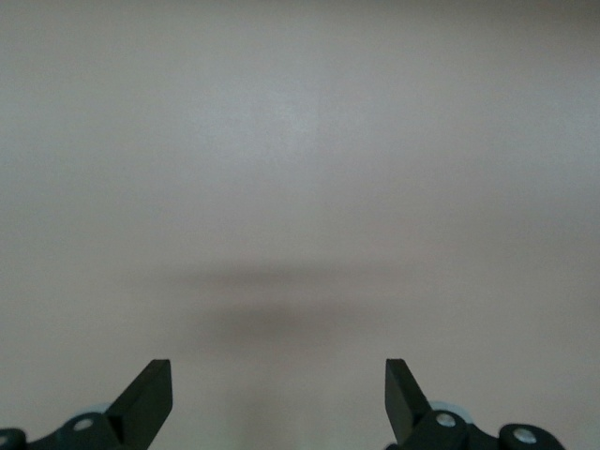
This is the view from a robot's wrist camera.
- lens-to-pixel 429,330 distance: 0.603 m
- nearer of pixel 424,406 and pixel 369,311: pixel 424,406
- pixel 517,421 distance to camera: 0.625 m
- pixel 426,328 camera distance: 0.602 m
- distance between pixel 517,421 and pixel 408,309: 0.285 m
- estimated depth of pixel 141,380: 0.131 m
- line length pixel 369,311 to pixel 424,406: 0.489 m
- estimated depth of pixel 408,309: 0.597 m
